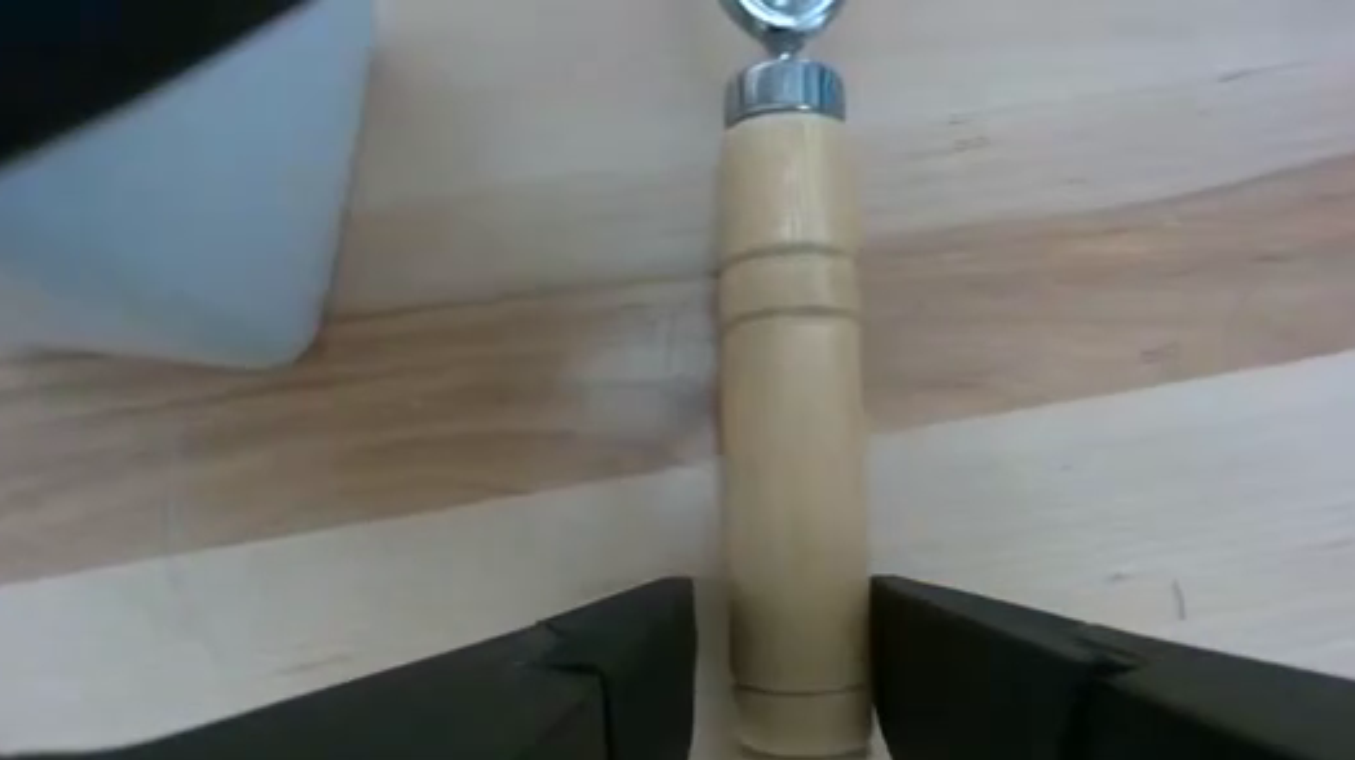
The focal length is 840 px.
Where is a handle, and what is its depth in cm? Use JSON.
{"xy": [792, 389], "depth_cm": 9.9}
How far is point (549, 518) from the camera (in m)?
0.107
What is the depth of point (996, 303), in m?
0.112
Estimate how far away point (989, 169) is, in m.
0.114
